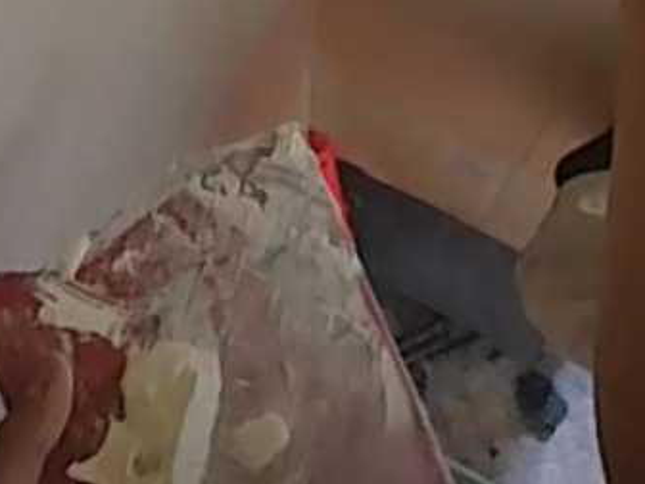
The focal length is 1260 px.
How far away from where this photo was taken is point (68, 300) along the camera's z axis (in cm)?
42.0

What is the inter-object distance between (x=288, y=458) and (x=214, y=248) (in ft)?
0.250

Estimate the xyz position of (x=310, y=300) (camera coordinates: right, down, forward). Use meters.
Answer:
(-0.005, 0.020, 0.442)

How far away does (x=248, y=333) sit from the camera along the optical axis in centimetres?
43.4

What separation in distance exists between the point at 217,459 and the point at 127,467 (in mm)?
31

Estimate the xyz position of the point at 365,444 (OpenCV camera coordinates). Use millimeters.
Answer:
(15, 69, 432)

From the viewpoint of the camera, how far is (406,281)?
5.694 ft

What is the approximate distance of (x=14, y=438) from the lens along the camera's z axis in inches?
15.34

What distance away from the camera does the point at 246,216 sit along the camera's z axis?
445 mm

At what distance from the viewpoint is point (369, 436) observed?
17.08 inches

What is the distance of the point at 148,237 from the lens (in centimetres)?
43.3

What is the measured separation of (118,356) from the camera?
16.48 inches

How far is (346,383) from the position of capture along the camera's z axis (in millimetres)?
437

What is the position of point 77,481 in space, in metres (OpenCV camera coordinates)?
(-0.079, 0.077, 0.405)
